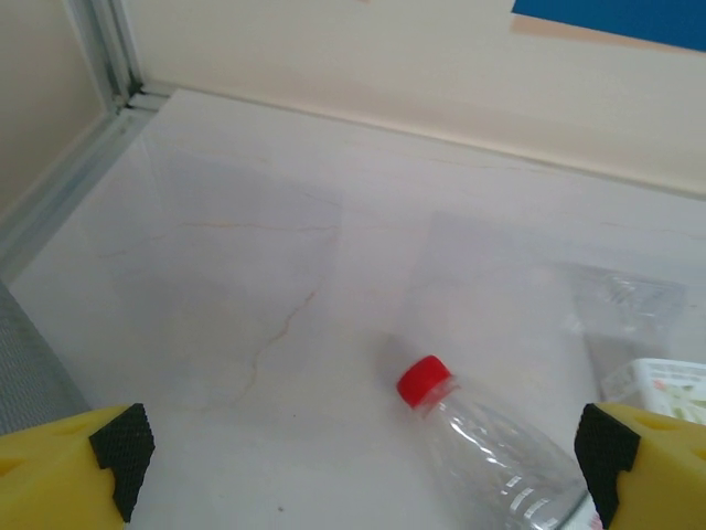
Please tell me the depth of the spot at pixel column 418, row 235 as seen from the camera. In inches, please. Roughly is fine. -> 15 inches
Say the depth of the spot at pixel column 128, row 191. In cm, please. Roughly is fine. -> 37 centimetres
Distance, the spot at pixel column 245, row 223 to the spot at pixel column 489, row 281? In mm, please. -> 206 millimetres
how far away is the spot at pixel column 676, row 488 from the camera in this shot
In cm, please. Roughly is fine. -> 7 centimetres
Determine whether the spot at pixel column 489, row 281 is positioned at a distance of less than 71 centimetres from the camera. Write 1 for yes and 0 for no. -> 1
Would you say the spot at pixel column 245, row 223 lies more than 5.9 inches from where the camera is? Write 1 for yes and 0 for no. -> 1
